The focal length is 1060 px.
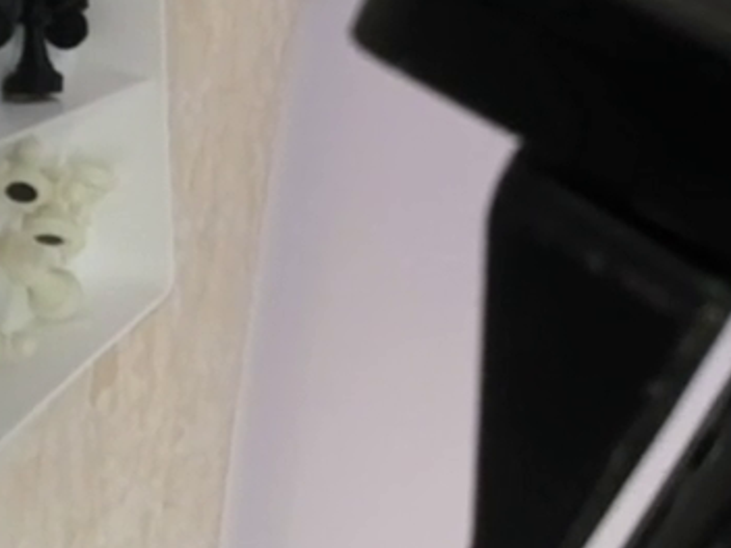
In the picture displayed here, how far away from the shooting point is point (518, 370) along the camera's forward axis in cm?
9.1

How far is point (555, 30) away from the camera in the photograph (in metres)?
0.078

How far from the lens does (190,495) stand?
55.1cm

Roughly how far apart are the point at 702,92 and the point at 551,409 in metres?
0.032

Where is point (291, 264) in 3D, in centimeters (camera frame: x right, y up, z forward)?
(-4.7, 0.6, 68.0)

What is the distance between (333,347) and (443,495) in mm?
114

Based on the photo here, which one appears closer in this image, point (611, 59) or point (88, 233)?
point (611, 59)

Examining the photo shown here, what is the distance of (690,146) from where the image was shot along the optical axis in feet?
0.248

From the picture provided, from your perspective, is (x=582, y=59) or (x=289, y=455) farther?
(x=289, y=455)

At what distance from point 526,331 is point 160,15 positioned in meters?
0.314

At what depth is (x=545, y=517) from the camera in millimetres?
99

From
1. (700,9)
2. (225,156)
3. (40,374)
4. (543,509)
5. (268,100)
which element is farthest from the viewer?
(268,100)

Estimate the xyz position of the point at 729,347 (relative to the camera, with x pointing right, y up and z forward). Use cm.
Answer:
(22.3, -4.7, 62.5)

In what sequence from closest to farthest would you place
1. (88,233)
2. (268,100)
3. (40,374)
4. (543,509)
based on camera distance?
1. (543,509)
2. (40,374)
3. (88,233)
4. (268,100)

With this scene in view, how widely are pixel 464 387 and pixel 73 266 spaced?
302 millimetres

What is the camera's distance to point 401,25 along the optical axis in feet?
0.270

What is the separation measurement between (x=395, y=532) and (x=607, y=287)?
0.568 meters

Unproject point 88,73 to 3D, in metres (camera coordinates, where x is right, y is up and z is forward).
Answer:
(-0.103, 0.073, 0.384)

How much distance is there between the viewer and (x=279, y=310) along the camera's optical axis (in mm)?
674

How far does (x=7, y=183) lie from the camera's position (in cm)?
33.9

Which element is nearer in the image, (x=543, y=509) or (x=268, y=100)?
(x=543, y=509)

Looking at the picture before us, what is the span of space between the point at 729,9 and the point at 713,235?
0.017m

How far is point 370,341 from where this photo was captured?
0.661 meters
